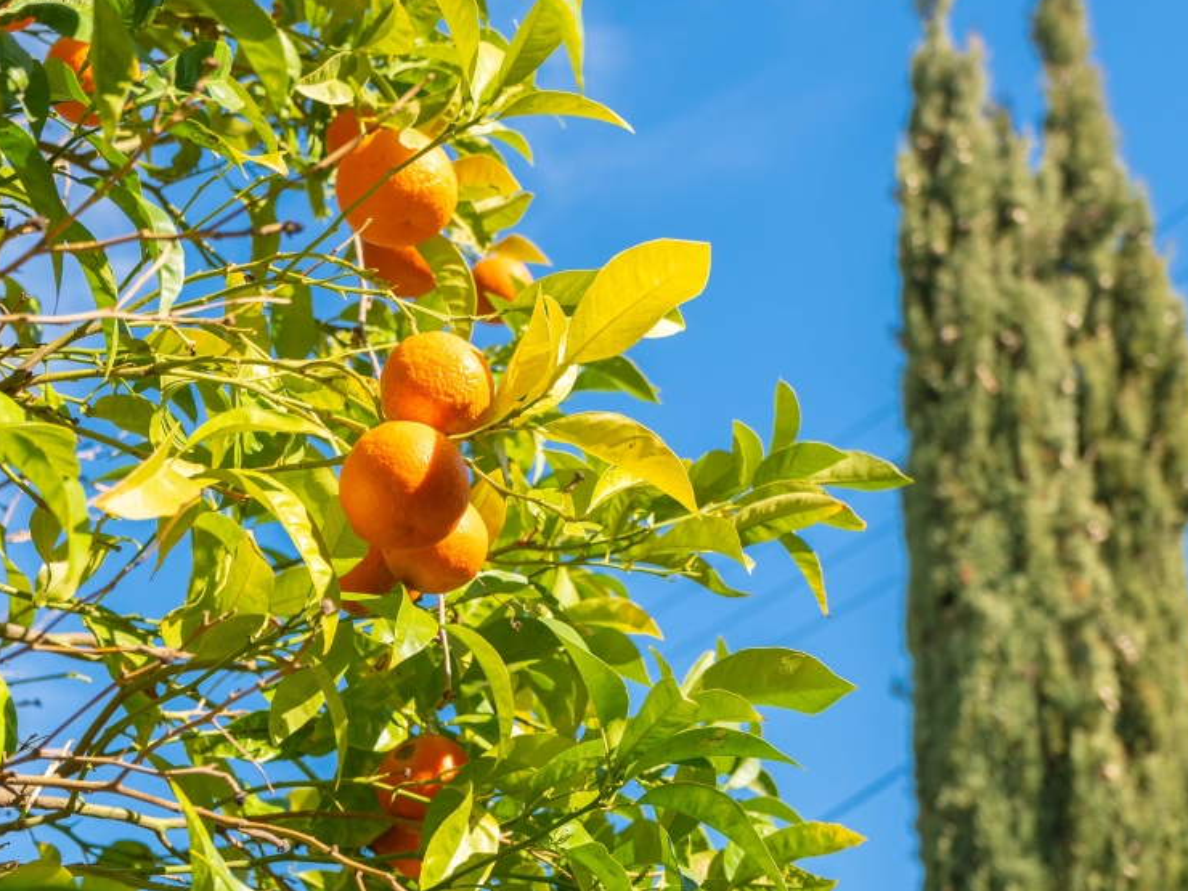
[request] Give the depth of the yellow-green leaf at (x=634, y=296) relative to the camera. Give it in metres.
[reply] roughly 1.171 metres
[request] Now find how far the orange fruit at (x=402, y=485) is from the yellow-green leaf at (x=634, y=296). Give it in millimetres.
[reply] roughly 153 millimetres
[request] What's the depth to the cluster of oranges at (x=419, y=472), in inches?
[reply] roughly 45.2 inches
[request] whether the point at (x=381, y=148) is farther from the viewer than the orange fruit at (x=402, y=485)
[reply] yes
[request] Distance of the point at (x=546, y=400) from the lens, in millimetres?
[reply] roughly 1209 millimetres
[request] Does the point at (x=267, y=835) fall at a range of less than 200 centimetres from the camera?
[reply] yes
